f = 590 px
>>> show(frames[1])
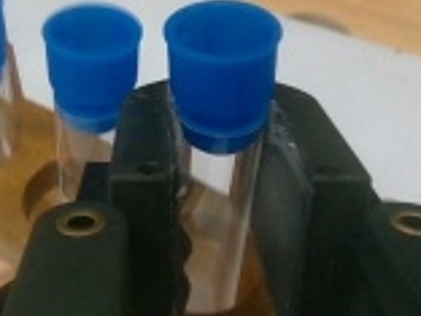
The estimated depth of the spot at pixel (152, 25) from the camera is twelve inches.
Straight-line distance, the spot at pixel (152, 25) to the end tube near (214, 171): nine inches.
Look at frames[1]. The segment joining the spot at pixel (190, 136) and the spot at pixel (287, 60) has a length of nine inches.
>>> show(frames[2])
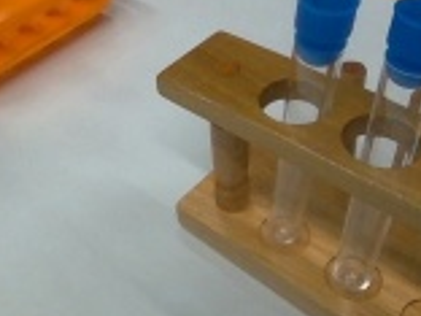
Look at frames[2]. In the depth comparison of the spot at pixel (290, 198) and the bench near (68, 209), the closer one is the spot at pixel (290, 198).
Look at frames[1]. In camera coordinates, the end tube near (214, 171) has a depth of three inches.
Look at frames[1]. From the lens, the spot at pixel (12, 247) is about four inches away.
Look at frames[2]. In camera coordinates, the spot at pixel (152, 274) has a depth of ten inches.
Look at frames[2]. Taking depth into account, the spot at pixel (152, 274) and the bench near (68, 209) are two inches apart.
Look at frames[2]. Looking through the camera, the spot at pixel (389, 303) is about nine inches away.
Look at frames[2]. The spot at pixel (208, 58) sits eight inches from the camera.
